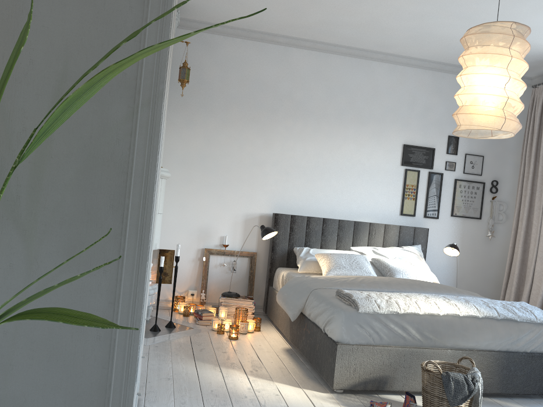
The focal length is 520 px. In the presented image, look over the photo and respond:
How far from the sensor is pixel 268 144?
5255 millimetres

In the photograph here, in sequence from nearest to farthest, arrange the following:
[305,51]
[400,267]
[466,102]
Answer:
1. [466,102]
2. [400,267]
3. [305,51]

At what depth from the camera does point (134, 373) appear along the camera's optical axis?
1.38 meters

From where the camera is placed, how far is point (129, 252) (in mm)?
1373

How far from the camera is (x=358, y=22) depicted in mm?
4635

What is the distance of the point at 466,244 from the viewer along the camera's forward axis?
574cm

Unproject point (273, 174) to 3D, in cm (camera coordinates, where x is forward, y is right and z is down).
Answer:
(527, 2, -30)

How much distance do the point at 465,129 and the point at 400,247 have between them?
9.17 ft

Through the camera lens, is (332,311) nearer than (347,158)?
Yes

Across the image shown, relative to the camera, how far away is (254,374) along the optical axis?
3.37 metres

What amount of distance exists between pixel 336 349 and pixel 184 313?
2167mm

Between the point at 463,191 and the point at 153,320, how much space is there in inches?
140

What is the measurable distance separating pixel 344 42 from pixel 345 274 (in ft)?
7.70

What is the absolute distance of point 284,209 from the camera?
5303 millimetres

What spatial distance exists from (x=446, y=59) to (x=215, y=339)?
368cm

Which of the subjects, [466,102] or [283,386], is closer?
[466,102]

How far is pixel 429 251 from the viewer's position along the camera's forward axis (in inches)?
222

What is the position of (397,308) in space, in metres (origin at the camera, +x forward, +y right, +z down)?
(3.23, 0.79, 0.66)

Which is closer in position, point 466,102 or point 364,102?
point 466,102

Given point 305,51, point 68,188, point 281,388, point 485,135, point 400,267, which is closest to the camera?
point 68,188

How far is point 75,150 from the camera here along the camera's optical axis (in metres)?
1.34

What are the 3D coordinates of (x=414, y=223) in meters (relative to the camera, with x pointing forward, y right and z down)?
(5.60, 1.55, 0.22)

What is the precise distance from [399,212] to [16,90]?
4727 millimetres
